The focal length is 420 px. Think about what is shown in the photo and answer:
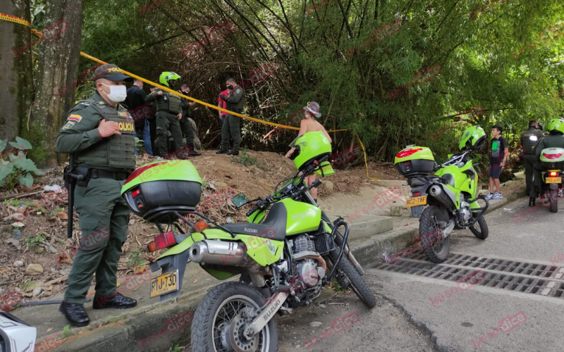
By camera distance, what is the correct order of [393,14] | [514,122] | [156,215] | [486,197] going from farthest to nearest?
[514,122], [393,14], [486,197], [156,215]

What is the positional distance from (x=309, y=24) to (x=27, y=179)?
5.67m

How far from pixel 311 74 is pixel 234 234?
22.6ft

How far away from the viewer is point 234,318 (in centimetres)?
230

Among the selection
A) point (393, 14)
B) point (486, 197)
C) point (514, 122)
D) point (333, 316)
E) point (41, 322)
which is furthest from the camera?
point (514, 122)

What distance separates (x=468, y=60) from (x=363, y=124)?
8.43 ft

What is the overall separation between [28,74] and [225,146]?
12.5 feet

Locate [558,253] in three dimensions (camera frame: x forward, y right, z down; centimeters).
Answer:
(488, 325, 91)

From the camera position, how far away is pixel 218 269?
2.45 m

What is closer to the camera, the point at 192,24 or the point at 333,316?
the point at 333,316

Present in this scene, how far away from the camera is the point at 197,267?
3744 millimetres

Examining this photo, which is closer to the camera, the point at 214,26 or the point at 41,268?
the point at 41,268

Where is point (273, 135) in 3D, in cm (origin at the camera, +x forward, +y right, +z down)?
(952, -19, -93)

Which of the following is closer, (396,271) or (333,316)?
(333,316)

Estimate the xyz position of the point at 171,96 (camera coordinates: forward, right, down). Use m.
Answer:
(6.90, -1.83, -1.32)

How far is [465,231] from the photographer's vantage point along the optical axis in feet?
20.3

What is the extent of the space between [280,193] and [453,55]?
624cm

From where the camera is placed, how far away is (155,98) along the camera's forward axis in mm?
6828

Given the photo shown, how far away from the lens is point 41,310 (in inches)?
114

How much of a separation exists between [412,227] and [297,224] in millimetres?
3232

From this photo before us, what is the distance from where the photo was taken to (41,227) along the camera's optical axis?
381cm

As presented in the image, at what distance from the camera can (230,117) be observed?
779 cm

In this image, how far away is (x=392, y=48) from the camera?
7.20 metres
